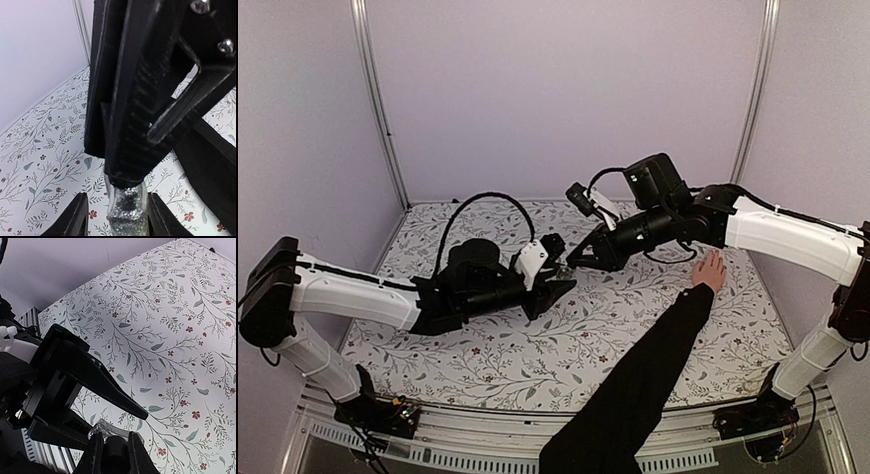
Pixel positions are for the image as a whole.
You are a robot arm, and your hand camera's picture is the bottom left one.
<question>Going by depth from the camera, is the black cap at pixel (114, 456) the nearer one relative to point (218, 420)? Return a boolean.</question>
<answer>true</answer>
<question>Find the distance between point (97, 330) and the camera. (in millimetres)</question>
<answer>456 mm</answer>
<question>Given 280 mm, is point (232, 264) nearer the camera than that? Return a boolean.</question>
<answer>false</answer>
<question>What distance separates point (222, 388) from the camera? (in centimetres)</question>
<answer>29.2 cm</answer>
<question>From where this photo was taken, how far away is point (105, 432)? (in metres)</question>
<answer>0.104 m</answer>
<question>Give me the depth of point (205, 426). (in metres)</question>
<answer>0.272 m</answer>
